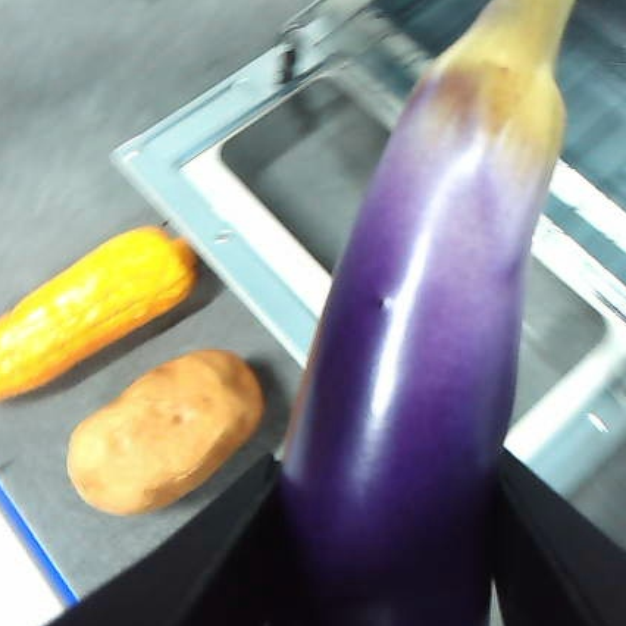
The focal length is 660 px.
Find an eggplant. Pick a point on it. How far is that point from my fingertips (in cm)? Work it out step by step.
Where the fingertips would meet: pixel (384, 471), depth: about 12.3 cm
Eggplant: pixel (412, 403), depth: about 8.6 cm
Forward = object depth - fingertip depth = 8.6 - 12.3 = -3.7 cm
Right of the fingertips: about 0.3 cm
Down from the fingertips: about -1.8 cm
Distance = sqrt(forward^2 + right^2 + down^2) = sqrt((-3.7)^2 + 0.3^2 + (-1.8)^2) = 4.1 cm
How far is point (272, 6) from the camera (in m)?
0.473
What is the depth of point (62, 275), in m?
0.357
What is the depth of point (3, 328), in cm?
34.4
